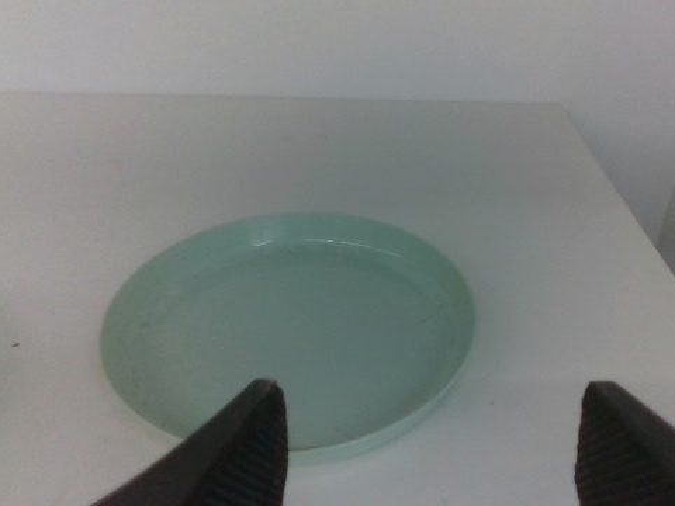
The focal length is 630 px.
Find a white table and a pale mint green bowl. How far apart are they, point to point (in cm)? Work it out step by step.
White table: at (305, 148), depth ≈ 53.1 cm
Pale mint green bowl: at (288, 326), depth ≈ 34.1 cm
Offset in the image plane ≈ 12.9 cm
Depth offset = 53.1 - 34.1 = 19.0 cm
Total distance = sqrt(offset in the image plane^2 + depth offset^2) = sqrt(12.9^2 + 19.0^2) = 23.0 cm
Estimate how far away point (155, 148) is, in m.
0.520
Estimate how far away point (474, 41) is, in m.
0.591
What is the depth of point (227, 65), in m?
0.596
